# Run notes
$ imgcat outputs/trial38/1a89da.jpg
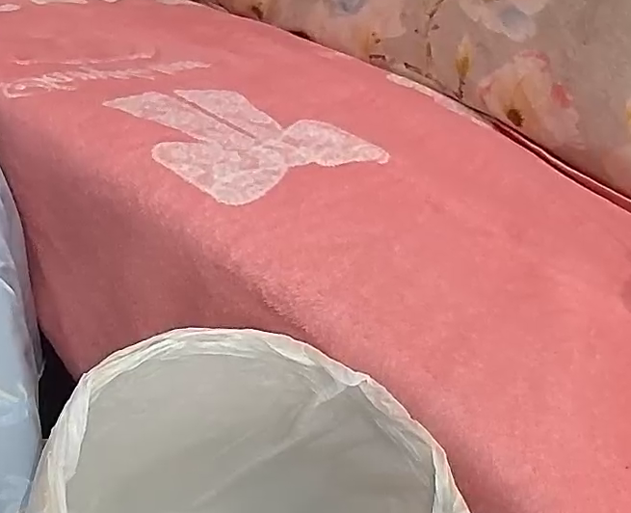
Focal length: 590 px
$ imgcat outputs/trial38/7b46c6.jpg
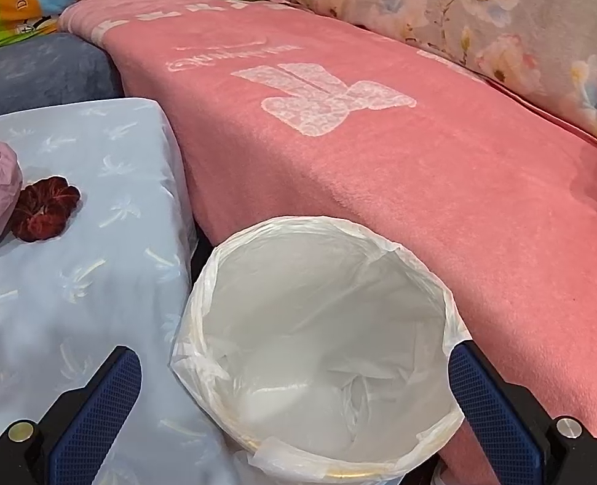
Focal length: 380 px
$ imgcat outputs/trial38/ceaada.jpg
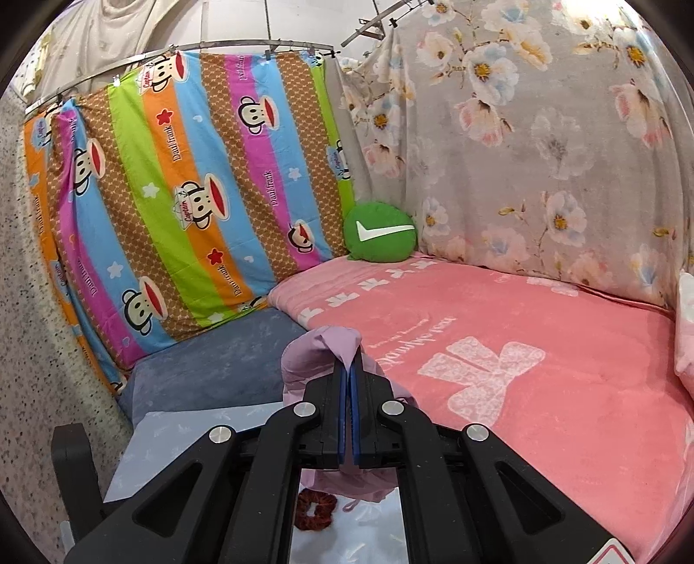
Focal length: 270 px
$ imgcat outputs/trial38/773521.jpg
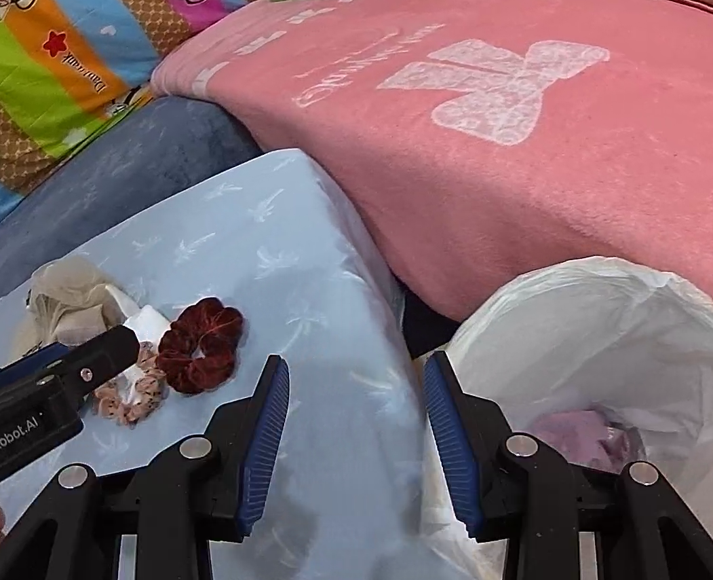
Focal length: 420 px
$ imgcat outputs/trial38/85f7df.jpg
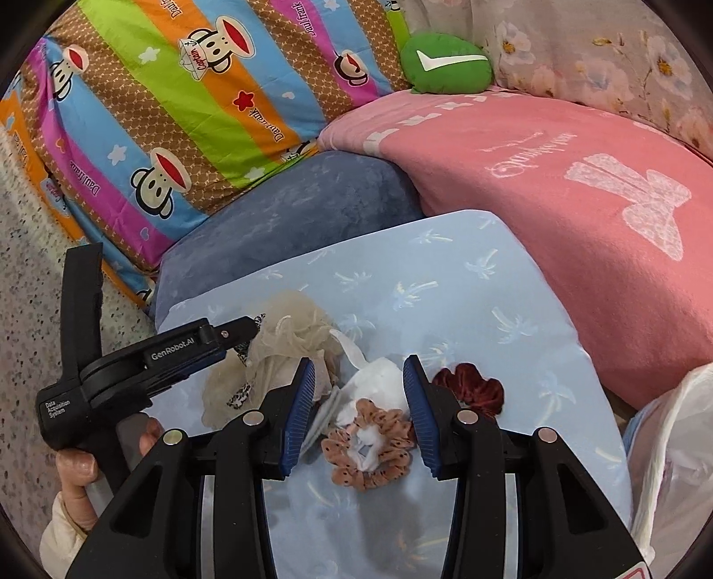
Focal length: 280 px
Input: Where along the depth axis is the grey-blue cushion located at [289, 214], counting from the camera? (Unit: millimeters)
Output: About 597 mm.
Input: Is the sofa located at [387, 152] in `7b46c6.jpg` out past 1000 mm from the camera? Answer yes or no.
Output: no
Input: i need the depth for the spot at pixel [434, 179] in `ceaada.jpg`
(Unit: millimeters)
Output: The camera is 976 mm from the spot at pixel [434, 179] in `ceaada.jpg`.
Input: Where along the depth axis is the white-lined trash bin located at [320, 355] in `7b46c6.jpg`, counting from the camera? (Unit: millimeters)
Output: Somewhere near 498 mm.
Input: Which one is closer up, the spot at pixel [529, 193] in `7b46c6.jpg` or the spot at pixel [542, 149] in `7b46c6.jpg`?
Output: That would be the spot at pixel [529, 193] in `7b46c6.jpg`.
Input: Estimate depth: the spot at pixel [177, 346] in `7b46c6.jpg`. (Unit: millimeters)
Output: 261 mm.
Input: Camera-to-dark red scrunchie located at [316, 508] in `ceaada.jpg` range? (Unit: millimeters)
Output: Approximately 321 mm.
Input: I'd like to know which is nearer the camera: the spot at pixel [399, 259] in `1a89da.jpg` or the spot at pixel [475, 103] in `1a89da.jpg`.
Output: The spot at pixel [399, 259] in `1a89da.jpg` is nearer the lens.
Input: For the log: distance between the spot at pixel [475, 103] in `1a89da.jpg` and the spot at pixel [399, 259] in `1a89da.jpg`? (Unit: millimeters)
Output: Best guess: 603 mm.
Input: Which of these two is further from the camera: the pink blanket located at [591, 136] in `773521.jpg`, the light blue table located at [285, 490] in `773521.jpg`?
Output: The pink blanket is further.
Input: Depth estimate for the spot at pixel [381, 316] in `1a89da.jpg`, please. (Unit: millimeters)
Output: The camera is 414 mm from the spot at pixel [381, 316] in `1a89da.jpg`.
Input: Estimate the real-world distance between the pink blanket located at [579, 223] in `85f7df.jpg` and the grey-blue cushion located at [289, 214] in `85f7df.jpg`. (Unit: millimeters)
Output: Roughly 560 mm.
